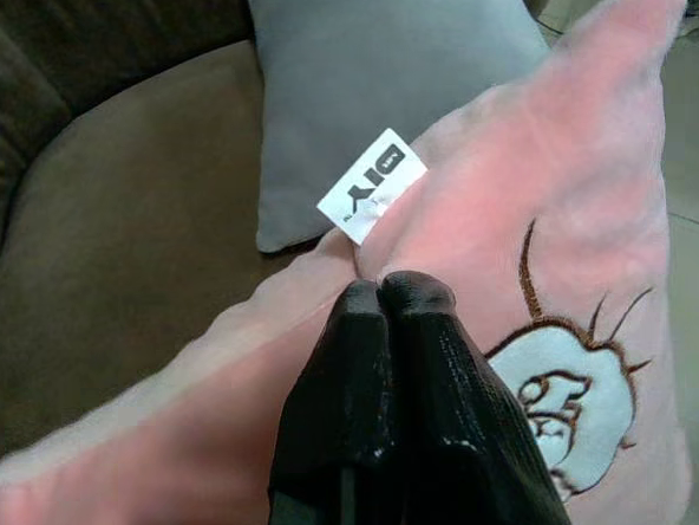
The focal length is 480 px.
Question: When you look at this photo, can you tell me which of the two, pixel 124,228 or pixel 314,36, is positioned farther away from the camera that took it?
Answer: pixel 124,228

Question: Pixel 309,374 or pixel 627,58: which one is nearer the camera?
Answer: pixel 309,374

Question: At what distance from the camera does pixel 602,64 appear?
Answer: ~5.4 in

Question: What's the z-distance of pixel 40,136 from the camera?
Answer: ~20.5 in

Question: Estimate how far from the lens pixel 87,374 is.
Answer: ~14.2 in

